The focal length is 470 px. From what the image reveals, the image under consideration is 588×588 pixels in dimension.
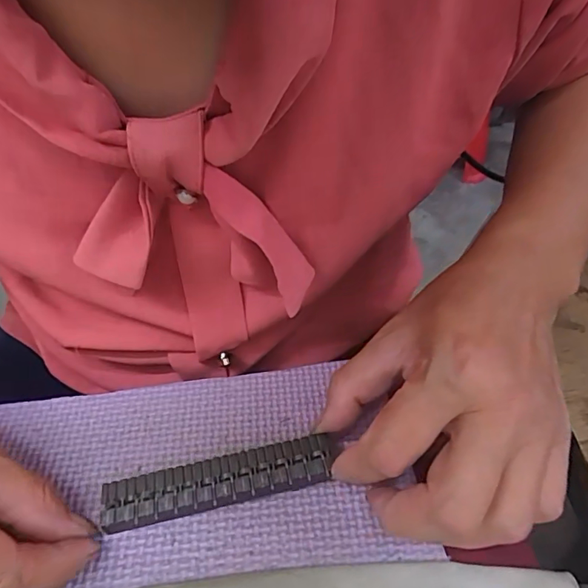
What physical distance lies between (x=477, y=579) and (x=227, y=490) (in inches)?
4.04

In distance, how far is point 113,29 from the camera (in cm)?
18.2

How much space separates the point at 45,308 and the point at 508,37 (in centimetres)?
28.7

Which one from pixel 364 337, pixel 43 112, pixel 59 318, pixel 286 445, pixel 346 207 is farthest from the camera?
pixel 364 337

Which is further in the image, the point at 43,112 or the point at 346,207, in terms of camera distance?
the point at 346,207

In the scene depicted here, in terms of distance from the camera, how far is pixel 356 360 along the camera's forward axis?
0.209 meters

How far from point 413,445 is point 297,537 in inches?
2.74

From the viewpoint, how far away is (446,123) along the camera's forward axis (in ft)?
0.774

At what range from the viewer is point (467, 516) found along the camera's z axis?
0.481 feet

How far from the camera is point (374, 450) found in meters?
0.167

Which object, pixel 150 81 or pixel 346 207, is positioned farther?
pixel 346 207

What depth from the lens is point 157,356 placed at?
0.928ft

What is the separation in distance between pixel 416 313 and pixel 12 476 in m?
0.170

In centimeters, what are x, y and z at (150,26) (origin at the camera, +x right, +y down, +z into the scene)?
(-5.5, -10.2, 18.2)

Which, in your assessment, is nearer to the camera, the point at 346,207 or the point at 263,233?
the point at 263,233

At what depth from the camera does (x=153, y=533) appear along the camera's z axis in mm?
196

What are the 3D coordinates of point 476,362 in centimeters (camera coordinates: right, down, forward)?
(6.2, 2.4, 16.2)

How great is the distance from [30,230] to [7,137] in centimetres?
5.0

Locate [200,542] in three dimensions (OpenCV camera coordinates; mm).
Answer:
(-38, 101, 194)

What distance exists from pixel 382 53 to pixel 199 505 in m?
0.197

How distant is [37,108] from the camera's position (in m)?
0.182

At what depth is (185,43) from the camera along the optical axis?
0.606 feet

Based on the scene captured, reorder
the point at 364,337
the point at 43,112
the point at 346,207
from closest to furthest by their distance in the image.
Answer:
the point at 43,112, the point at 346,207, the point at 364,337
